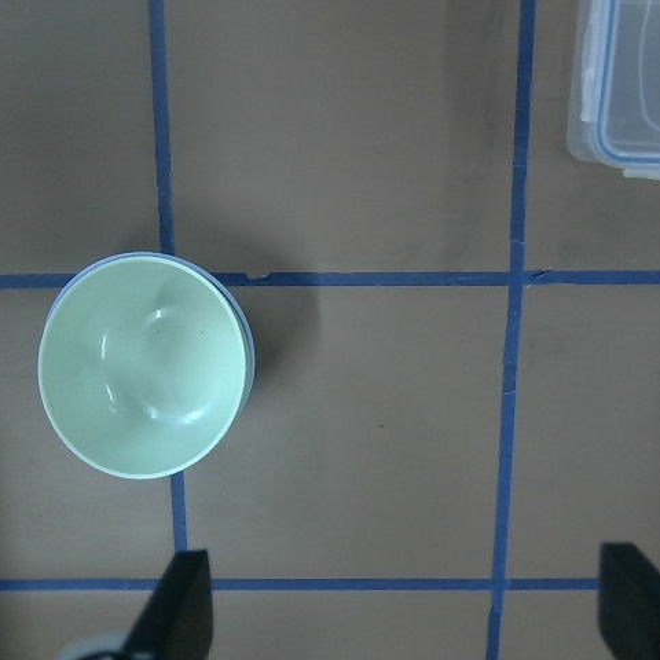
Question: What is the current distance between the fingertips and the green bowl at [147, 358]?
A. 33 centimetres B. 67 centimetres
Answer: A.

